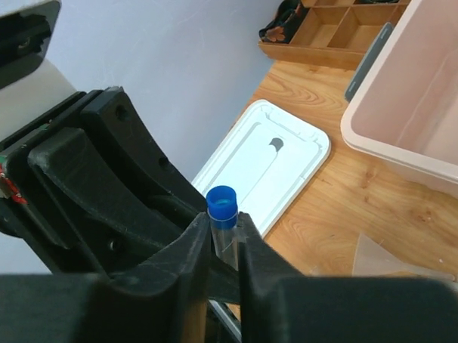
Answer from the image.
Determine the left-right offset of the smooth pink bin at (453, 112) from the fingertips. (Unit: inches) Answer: The TCP must translate sideways to align with the smooth pink bin, by 11.2 in to the right.
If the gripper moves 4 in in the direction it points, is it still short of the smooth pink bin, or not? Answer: yes
